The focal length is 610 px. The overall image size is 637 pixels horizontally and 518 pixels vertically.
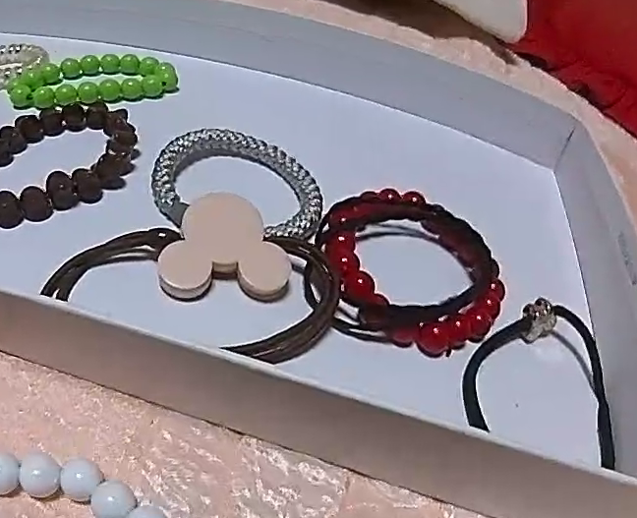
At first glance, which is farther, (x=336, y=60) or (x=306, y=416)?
(x=336, y=60)

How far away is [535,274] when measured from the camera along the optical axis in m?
0.222

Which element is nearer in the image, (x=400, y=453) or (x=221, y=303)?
(x=400, y=453)

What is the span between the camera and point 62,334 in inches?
4.85

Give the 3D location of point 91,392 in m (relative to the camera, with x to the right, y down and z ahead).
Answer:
(-0.054, 0.032, 0.136)

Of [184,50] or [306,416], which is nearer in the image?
[306,416]

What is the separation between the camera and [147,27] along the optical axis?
11.31 inches

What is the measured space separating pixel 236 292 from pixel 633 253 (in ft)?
0.480

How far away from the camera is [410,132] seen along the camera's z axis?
0.279 metres

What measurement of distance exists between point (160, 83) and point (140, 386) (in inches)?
6.22

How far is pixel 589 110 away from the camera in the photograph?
395 millimetres

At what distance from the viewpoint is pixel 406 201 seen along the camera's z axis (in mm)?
212

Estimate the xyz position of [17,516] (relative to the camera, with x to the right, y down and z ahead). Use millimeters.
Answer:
(-63, 54, 108)

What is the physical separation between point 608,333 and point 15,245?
0.655 feet

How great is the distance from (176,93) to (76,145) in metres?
0.061

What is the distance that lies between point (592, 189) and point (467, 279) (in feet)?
0.310

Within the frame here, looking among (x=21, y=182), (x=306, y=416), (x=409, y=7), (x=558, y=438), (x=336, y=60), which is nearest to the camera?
(x=306, y=416)

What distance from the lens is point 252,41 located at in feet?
0.940

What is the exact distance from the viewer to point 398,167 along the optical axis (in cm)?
25.0

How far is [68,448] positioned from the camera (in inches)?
4.89

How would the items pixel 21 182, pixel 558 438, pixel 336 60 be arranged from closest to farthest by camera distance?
pixel 558 438
pixel 21 182
pixel 336 60

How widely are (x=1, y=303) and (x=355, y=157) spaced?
0.530ft

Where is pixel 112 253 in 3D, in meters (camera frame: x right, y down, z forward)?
(-0.059, -0.003, 0.169)
